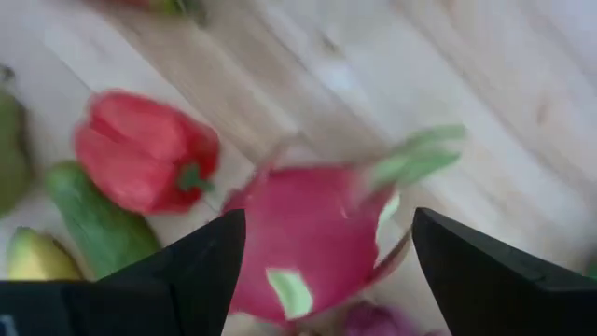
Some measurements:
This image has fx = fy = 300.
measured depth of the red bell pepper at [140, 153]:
17.1 cm
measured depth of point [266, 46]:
22.7 cm
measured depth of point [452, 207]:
23.1 cm
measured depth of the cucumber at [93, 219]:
19.7 cm
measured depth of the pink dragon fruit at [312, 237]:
15.1 cm
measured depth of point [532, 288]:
5.7 cm
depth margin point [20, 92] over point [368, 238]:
6.6 cm
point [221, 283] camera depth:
8.3 cm
